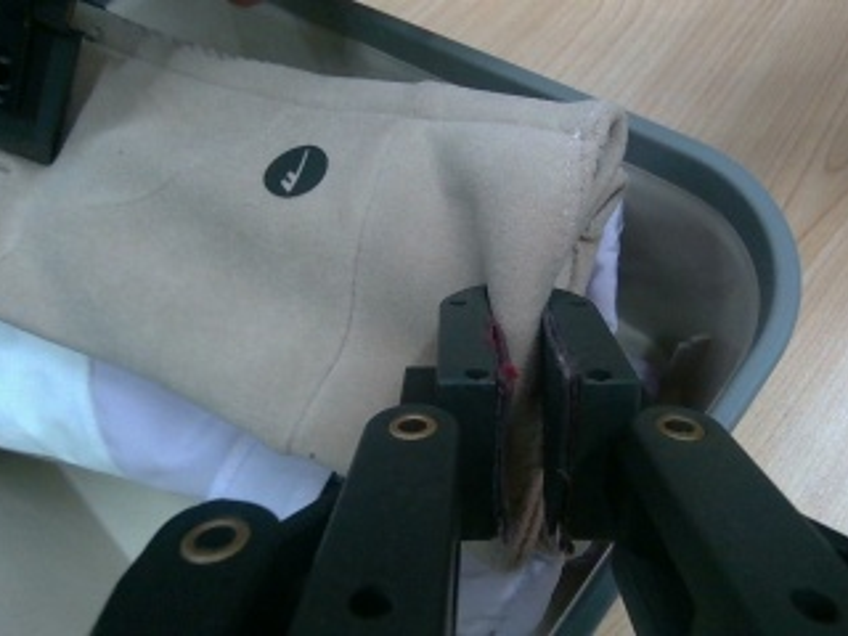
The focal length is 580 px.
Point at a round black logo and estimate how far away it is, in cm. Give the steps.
Pixel: (295, 170)
Opposite edges: (266, 187), (328, 156)
Size in pixels = √((328 - 266)² + (187 - 156)²) = 69 px
Actual size ≈ 1.7 cm
Depth = focal length × actual size / size in pixels = 580 × 1.7 / 69 = 14.3 cm
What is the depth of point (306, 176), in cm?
14.2
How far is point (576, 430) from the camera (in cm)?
7.7
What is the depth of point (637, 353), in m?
0.190
